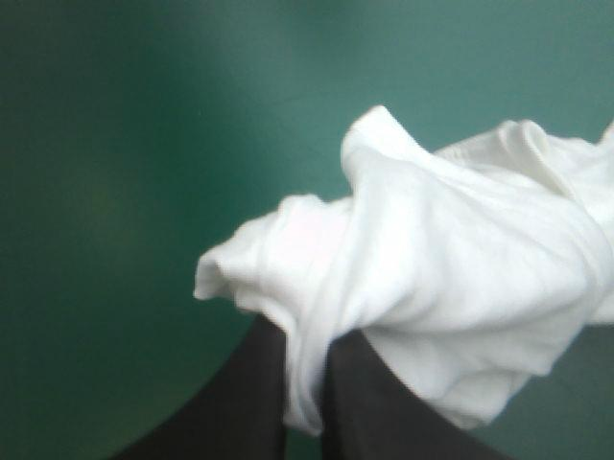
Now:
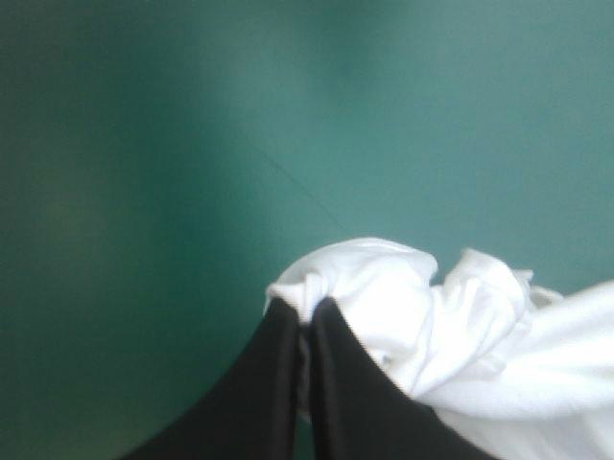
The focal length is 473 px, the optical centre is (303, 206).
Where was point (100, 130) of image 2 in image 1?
[42, 63]
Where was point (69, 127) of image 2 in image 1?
[17, 66]
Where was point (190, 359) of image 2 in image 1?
[139, 228]
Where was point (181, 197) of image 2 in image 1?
[117, 104]
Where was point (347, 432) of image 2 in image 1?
on the gripper
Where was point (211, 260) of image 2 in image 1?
[147, 148]
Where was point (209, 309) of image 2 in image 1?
[150, 186]
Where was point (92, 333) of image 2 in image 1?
[59, 224]
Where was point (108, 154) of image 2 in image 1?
[52, 81]
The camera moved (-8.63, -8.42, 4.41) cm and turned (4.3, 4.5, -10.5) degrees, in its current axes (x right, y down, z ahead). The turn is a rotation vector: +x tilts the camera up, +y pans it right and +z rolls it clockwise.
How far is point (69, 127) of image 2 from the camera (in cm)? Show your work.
In image 1: (17, 66)
Lens distortion: small
With the camera's turn undone = (17, 66) rotated by (-4.3, -4.5, 10.5) degrees = (0, 44)
Parallax in y = 44 - 127 = -83 px
Pixels from centre = 44 - 206 = -162 px
Depth = (focal length * move down - pixels from centre * move ahead) / parallax = (473 * (-8.42) - (-162) * 4.41) / (-83) = (-3982.66 - (-714.42)) / (-83) = -3268.24 / (-83) = 39.4 cm
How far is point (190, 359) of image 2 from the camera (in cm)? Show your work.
In image 1: (139, 228)
Lens distortion: small
With the camera's turn undone = (139, 228) rotated by (-4.3, -4.5, 10.5) degrees = (91, 230)
Parallax in y = 230 - 359 = -129 px
Pixels from centre = 230 - 206 = 24 px
Depth = (focal length * move down - pixels from centre * move ahead) / parallax = (473 * (-8.42) - 24 * 4.41) / (-129) = (-3982.66 - 105.84) / (-129) = -4088.5 / (-129) = 31.7 cm
